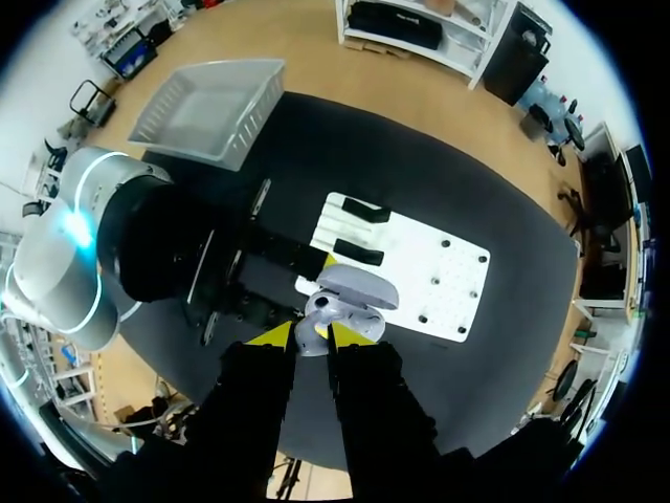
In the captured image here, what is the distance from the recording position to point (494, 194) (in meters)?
0.318

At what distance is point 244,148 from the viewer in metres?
0.346

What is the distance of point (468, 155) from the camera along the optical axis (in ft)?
1.095

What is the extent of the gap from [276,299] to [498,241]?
401 millimetres

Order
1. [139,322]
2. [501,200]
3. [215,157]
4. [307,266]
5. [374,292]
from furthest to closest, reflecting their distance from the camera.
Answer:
[139,322]
[501,200]
[215,157]
[307,266]
[374,292]

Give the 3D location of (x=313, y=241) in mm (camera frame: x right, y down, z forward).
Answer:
(-10, -4, 328)

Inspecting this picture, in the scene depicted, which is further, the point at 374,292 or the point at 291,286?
the point at 291,286

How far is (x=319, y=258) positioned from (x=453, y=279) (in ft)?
0.890

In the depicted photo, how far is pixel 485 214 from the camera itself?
12.43 inches

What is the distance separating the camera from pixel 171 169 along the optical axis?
0.380 m

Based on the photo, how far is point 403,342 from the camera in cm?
30.3

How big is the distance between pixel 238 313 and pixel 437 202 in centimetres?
33.3

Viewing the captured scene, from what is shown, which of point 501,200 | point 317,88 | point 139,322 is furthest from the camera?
point 317,88

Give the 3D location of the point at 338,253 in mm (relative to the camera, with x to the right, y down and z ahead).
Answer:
(25, 12, 303)

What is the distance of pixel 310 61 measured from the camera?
129.2 centimetres

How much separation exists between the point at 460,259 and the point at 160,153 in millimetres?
650

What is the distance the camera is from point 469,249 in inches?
12.06

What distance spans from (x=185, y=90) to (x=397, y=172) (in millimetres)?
569

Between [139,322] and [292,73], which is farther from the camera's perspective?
[292,73]

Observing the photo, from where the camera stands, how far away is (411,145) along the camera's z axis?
344mm

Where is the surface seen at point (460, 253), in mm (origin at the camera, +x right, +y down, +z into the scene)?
(226, 14, 307)

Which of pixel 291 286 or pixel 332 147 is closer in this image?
pixel 291 286

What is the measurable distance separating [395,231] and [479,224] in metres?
0.168
